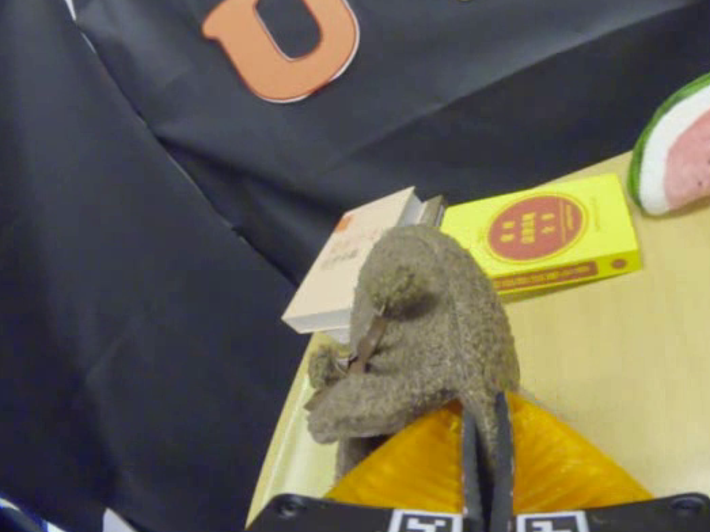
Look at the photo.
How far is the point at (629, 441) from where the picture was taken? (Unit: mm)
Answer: I'd say 301 mm.
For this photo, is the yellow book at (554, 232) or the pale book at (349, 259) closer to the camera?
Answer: The yellow book.
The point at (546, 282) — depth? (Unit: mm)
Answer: Roughly 486 mm from the viewpoint.
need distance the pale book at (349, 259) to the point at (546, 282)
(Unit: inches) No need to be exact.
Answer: Somewhere around 12 in.
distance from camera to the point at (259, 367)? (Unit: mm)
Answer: Roughly 1099 mm.
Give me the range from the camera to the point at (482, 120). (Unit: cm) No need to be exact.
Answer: Maybe 73 cm.
